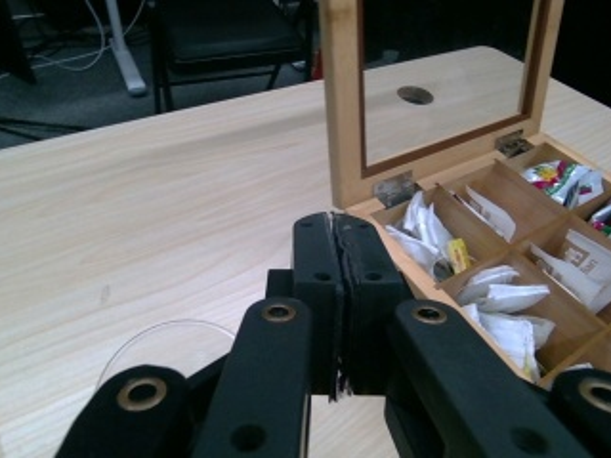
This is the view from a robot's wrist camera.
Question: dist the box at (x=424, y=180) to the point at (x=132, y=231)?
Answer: 24.5 centimetres

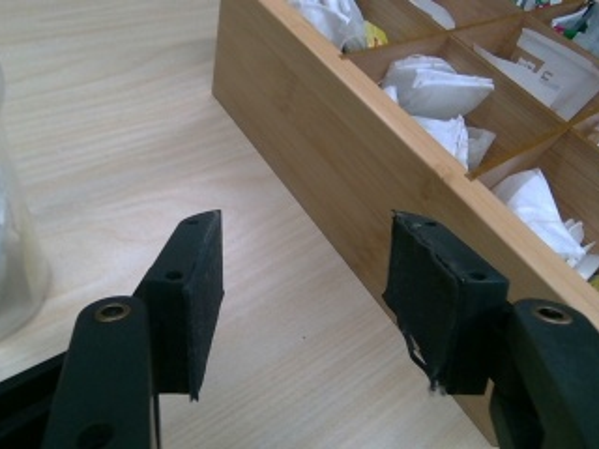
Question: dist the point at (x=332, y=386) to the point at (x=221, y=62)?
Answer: 17.7 centimetres

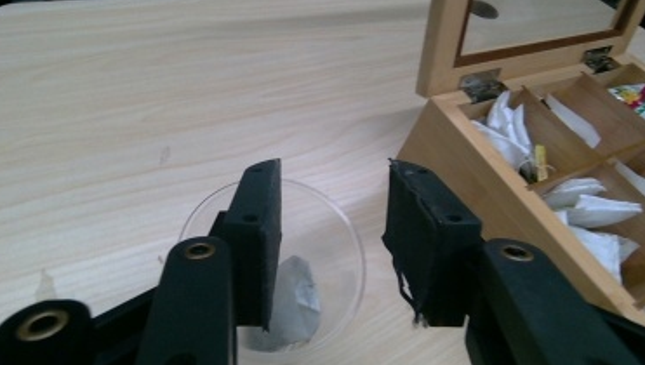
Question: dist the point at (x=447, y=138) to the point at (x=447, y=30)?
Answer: 6.5 centimetres

